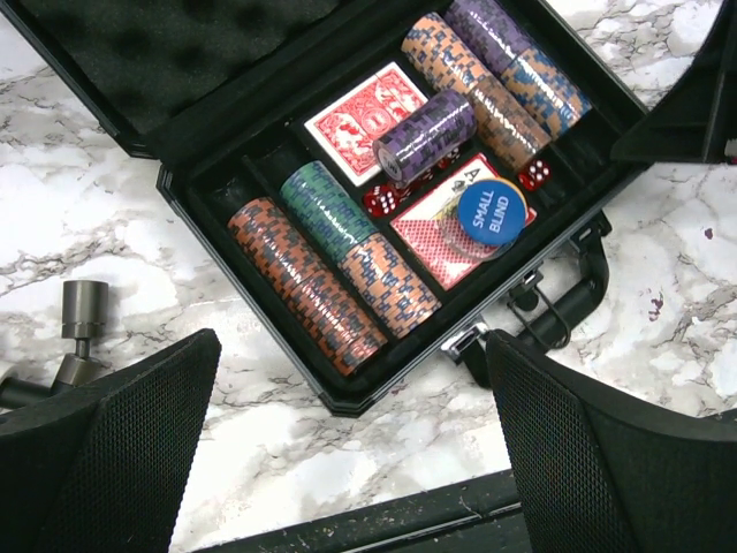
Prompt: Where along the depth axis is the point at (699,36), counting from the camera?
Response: around 0.411 m

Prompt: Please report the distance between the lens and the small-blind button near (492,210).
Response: around 0.317 m

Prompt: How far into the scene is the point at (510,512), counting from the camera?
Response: around 0.331 m

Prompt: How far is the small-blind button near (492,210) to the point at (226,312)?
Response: around 0.209 m

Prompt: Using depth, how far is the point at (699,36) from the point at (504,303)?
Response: around 0.318 m

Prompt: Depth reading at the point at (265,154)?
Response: around 0.340 m

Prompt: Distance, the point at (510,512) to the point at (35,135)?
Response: around 0.469 m

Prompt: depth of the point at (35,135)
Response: around 0.355 m

